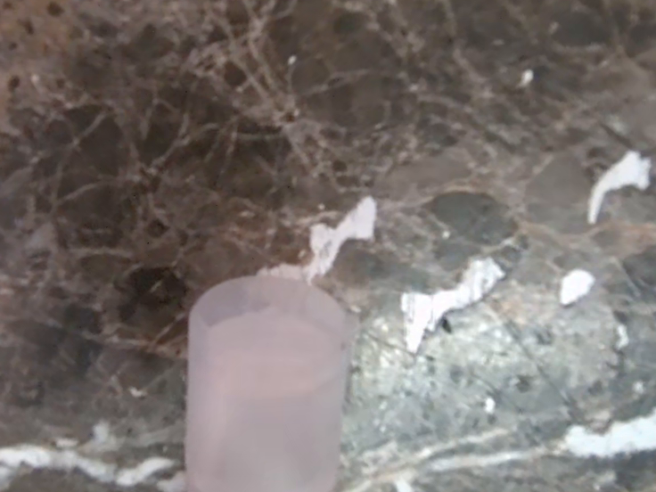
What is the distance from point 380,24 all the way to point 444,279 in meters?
0.043

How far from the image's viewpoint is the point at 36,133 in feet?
0.296

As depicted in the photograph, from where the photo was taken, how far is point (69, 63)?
0.087m

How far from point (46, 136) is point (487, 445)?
9.8 centimetres

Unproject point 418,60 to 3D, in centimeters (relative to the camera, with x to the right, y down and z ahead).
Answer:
(1.3, -2.7, 9.5)

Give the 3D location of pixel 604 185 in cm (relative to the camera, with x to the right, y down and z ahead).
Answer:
(4.6, -1.0, 10.7)

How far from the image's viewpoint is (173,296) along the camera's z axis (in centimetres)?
10.3

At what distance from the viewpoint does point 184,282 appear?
103 millimetres

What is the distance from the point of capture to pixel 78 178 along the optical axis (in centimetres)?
9.4

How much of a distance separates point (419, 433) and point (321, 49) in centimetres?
7.1

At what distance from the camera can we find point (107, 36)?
8.7cm

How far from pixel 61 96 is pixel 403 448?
0.088m

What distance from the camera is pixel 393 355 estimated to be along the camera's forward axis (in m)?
0.114

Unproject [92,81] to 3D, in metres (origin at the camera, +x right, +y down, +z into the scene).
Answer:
(-0.037, -0.024, 0.089)

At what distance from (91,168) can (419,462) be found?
82mm

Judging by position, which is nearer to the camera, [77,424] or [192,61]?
[192,61]

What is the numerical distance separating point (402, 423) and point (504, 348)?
0.077ft

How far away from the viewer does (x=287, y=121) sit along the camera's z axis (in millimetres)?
95

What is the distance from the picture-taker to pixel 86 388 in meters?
0.108
